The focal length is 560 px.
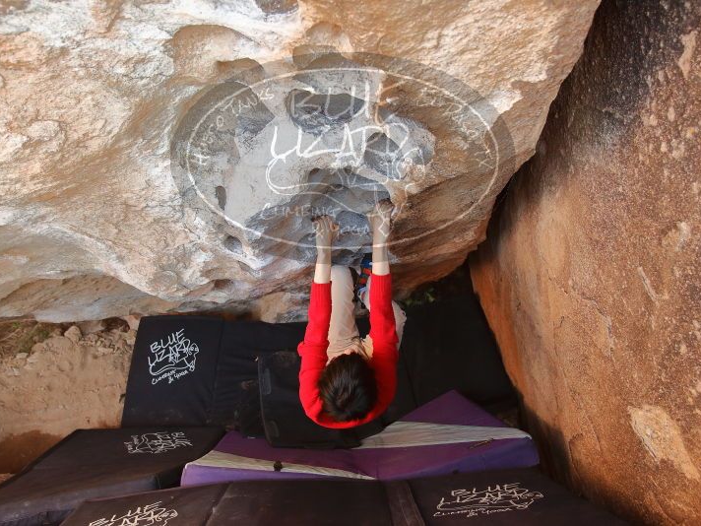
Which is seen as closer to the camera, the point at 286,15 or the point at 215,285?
the point at 286,15

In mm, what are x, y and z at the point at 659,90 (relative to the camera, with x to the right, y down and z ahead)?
(668, -374, 1219)

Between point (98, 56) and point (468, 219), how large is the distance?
1396mm

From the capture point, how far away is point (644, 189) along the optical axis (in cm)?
133

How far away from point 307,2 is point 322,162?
55cm

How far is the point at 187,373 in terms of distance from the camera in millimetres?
2787

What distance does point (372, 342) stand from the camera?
2.01 metres

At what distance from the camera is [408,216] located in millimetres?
2020

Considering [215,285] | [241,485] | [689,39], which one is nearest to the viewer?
[689,39]

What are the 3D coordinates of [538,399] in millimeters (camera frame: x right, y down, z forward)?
(780, 568, 2340)

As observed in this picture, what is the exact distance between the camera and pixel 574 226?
1.71m

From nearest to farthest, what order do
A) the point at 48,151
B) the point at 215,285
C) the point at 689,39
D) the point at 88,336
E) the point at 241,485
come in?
1. the point at 689,39
2. the point at 48,151
3. the point at 241,485
4. the point at 215,285
5. the point at 88,336

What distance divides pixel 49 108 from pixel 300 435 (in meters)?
1.60

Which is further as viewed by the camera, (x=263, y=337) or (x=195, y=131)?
(x=263, y=337)

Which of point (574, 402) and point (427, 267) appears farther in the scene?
point (427, 267)

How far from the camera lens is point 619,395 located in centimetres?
159

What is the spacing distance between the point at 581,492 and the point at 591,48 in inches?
58.2

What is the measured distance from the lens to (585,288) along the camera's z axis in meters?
1.70

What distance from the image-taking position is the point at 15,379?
2955 millimetres

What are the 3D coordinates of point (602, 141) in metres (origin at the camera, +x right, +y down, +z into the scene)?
(0.66, -0.32, 1.47)

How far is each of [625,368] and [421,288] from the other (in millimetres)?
1585

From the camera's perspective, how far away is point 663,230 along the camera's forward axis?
1280mm

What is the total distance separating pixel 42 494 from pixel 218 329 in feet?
3.54
